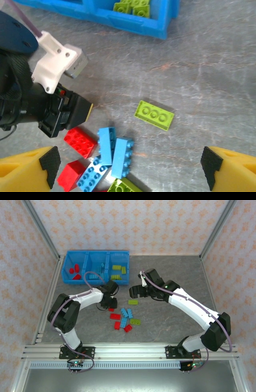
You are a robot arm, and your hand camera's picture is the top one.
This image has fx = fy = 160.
Guess how far the spot at 23,99 is from the lens. Give it in centimeters.
=> 18.3 cm
Guess how far the spot at 43,85 is from the lens. Give it in centimeters.
=> 21.7 cm
Guess how far the spot at 248,134 is from the lens. Give it in centimeters.
=> 24.1 cm
Guess how far the green lego located at 154,115 is from the lens. Give it in centimeters.
=> 28.0 cm
Guess how far the spot at 227,70 is from the lens. Give it in centimeters.
=> 26.6 cm
Guess how far the spot at 165,140 is from the lens. Give it in centimeters.
=> 27.4 cm
Estimate how far from the lens the spot at 126,71 is. Give it in centimeters.
=> 31.9 cm
what is distance of the spot at 156,144 to the camera
Give it in centimeters.
=> 27.7 cm
